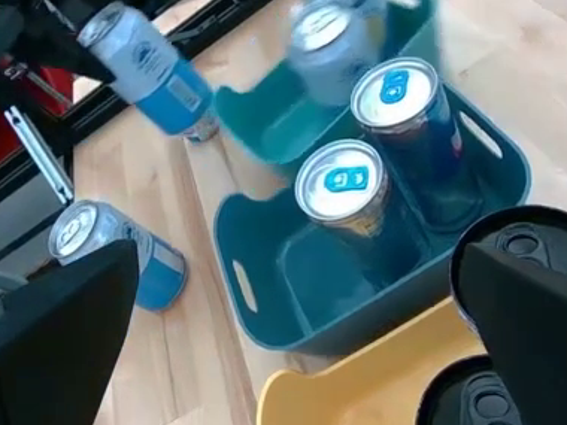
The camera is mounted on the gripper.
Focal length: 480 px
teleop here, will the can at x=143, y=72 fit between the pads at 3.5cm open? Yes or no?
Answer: No.
